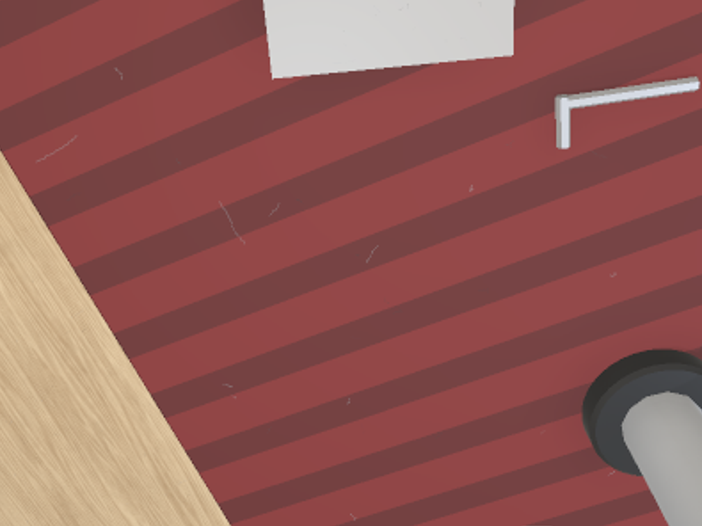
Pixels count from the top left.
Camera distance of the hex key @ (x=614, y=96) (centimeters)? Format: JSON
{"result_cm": 44.3}
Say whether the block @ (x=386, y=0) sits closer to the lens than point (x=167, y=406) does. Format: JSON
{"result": true}
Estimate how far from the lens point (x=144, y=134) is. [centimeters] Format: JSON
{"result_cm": 44.8}
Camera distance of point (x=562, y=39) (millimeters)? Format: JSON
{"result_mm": 435}
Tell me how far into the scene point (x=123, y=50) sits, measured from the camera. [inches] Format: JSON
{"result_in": 16.8}
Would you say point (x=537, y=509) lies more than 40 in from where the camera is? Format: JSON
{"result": false}
